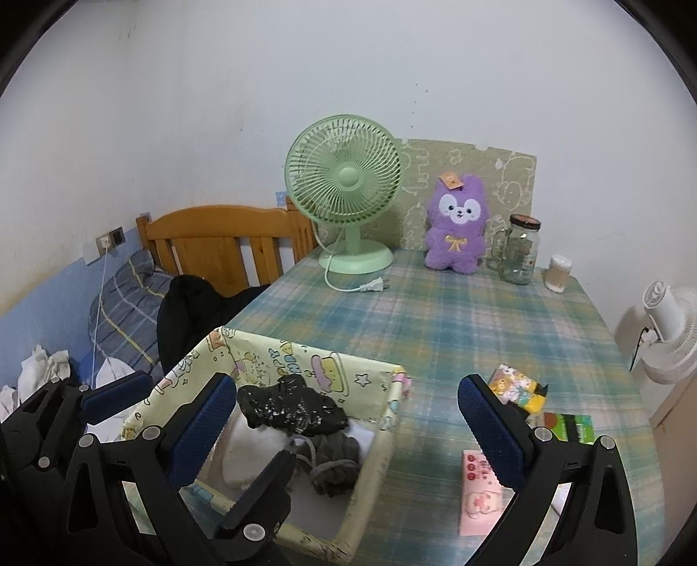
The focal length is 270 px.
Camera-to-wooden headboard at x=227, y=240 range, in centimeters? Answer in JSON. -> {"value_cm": 83.4}
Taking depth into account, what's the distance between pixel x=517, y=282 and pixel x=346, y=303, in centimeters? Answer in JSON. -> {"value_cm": 36.9}
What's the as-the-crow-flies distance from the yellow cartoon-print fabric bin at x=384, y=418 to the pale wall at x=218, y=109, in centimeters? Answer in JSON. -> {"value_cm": 91.9}
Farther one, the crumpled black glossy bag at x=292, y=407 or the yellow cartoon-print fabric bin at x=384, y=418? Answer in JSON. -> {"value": "crumpled black glossy bag"}
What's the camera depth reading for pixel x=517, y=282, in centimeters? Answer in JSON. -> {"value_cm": 49.2}
